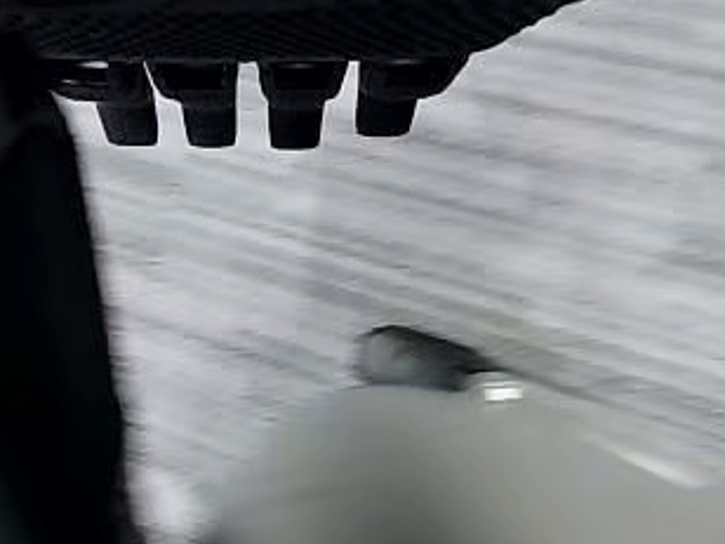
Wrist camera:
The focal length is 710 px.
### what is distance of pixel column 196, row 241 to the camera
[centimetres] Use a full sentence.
The distance from the camera to pixel column 196, row 241 is 63.5 centimetres.

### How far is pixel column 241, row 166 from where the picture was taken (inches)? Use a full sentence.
The distance from the camera to pixel column 241, row 166 is 24.9 inches.

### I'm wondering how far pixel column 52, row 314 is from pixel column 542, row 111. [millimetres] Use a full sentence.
The distance from pixel column 542, row 111 to pixel column 52, row 314 is 579 millimetres.

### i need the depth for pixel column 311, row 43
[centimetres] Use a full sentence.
Pixel column 311, row 43 is at a depth of 10.3 centimetres.

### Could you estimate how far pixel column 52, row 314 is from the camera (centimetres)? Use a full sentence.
Pixel column 52, row 314 appears at a camera distance of 6.8 centimetres.

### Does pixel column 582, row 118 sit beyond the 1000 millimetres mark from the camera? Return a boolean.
false

